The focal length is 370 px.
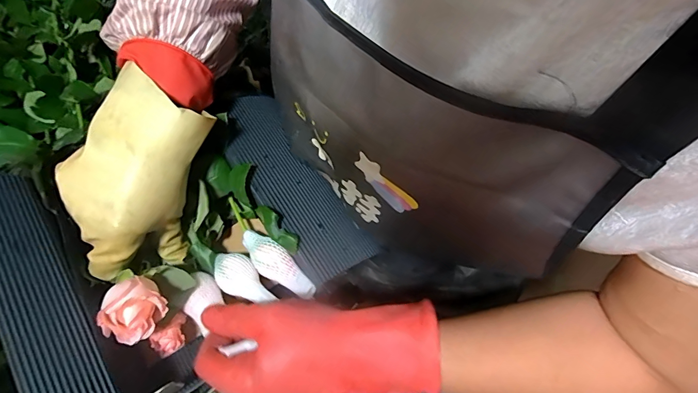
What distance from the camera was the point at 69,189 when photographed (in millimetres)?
277

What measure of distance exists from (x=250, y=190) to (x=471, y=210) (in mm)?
198

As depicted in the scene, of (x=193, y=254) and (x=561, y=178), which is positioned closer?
(x=561, y=178)

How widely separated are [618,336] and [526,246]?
11.0 centimetres

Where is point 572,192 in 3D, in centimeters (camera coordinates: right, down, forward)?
(10.4, -0.2, 17.3)

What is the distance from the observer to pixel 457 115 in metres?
0.169

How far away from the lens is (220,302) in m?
0.309

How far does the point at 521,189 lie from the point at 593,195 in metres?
0.031

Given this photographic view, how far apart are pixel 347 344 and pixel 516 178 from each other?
154 mm

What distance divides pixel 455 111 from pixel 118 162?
24.6 centimetres

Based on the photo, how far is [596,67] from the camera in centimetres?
14.2

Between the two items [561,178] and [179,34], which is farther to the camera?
[179,34]

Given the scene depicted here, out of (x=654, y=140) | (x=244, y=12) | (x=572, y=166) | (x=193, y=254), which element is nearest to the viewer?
(x=654, y=140)

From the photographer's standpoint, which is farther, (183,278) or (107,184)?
(183,278)

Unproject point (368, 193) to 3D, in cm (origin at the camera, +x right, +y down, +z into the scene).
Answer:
(1.4, -0.2, 25.6)

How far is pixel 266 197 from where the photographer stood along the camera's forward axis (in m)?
0.331

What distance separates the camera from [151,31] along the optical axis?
0.290 meters

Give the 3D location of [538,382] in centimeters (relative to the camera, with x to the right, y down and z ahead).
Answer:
(12.8, 12.6, 25.3)

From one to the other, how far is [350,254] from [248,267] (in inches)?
3.50

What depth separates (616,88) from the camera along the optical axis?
141 millimetres

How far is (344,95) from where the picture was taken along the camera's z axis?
21.1 centimetres

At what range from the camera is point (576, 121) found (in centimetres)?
15.4

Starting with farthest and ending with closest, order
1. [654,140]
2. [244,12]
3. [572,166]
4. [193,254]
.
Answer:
[244,12] > [193,254] > [572,166] > [654,140]
